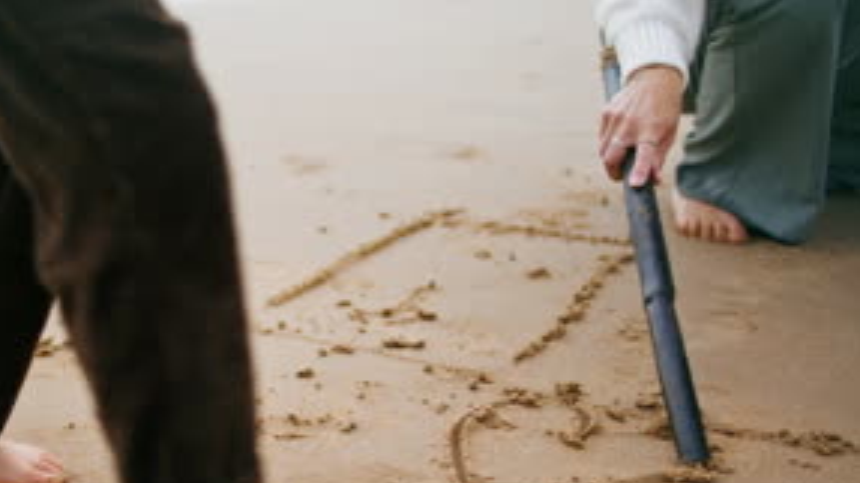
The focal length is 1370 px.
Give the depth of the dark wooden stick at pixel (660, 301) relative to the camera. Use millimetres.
Roughly 1544 mm
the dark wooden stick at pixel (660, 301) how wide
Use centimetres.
Roughly 3.1 cm
